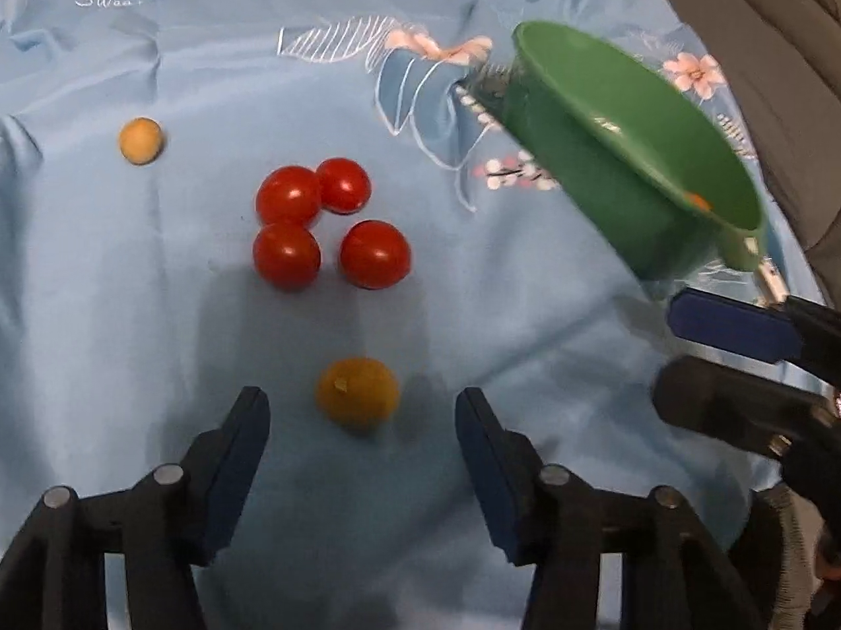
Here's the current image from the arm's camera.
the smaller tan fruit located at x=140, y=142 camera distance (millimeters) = 182
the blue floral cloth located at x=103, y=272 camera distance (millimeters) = 156
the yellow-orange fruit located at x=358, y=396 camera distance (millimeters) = 129
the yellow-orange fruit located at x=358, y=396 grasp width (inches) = 1
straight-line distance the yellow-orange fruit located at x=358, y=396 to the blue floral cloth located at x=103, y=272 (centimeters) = 13
